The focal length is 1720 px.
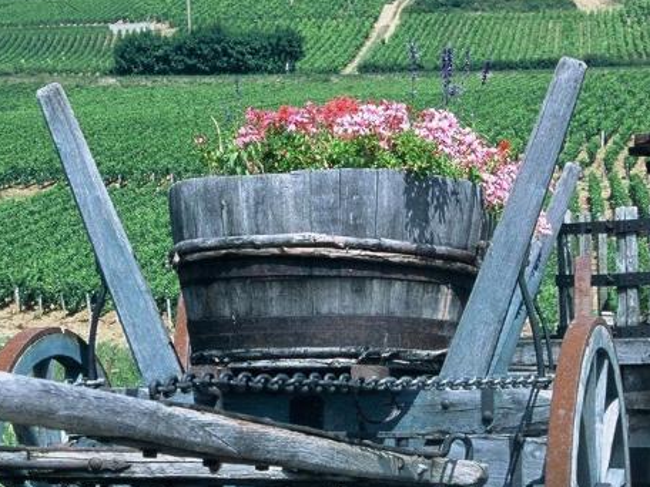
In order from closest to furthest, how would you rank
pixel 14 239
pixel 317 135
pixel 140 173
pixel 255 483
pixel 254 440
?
pixel 254 440 → pixel 255 483 → pixel 317 135 → pixel 14 239 → pixel 140 173

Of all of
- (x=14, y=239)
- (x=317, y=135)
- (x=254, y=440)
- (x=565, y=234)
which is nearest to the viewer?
(x=254, y=440)

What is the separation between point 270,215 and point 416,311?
1.67 ft

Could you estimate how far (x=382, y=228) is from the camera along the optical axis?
486 cm

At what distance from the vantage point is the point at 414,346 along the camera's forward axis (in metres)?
4.97

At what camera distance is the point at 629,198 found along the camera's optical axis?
47.5 m

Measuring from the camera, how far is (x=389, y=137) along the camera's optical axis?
5.09 meters

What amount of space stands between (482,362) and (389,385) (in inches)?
16.2

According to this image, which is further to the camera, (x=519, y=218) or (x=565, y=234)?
(x=565, y=234)

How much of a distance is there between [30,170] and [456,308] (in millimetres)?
58960

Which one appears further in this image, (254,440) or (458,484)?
(458,484)

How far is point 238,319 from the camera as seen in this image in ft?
16.2

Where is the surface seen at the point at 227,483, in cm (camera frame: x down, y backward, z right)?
(62, -440, -25)

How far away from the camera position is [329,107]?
5.24m

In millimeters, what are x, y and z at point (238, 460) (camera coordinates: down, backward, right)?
(437, -3446, -173)

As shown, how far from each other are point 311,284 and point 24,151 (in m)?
62.6

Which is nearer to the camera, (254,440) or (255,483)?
(254,440)

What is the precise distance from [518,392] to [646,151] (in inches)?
280

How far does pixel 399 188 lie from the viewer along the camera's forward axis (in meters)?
4.90

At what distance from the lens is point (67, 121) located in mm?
5222

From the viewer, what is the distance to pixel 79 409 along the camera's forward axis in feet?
9.62

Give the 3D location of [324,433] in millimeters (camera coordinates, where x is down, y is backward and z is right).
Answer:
(441, -3972, -2)

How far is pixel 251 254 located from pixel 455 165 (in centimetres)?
71
